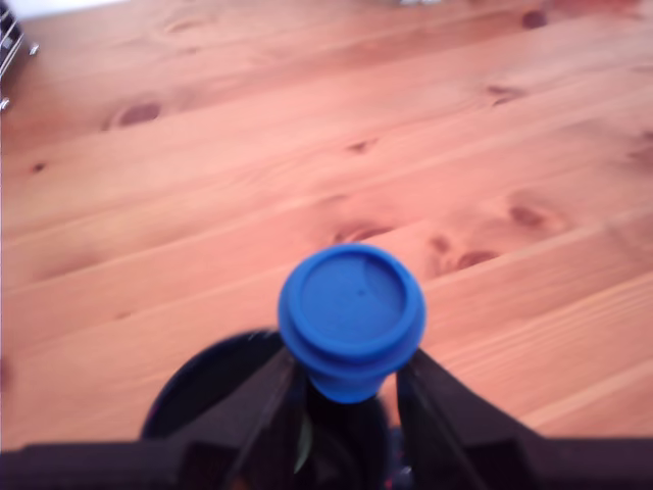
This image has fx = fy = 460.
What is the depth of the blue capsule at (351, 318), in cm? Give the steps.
True span ≈ 3.5 cm
Opposite edges: (298, 265), (400, 367)
Apparent span = √((400 − 298)² + (367 − 265)²) = 144 px
Distance = focal length × true span ÷ apparent span = 460 × 3.5 ÷ 144 = 11.2 cm
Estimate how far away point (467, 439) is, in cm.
7.5
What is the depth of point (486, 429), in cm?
7.8
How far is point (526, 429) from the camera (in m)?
0.079
